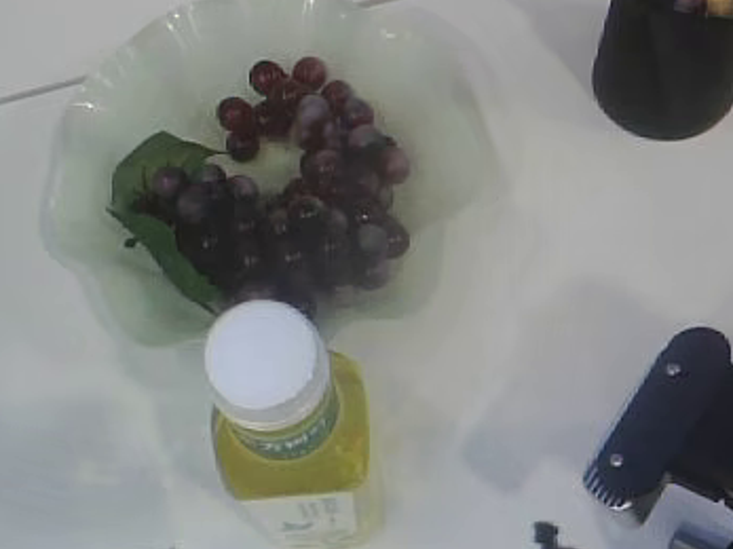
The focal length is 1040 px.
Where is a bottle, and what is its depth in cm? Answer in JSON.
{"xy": [290, 406], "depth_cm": 33.1}
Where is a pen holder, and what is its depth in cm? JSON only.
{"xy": [670, 68], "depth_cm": 52.2}
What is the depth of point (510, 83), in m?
0.601
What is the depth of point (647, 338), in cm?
53.6
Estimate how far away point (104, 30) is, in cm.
64.1
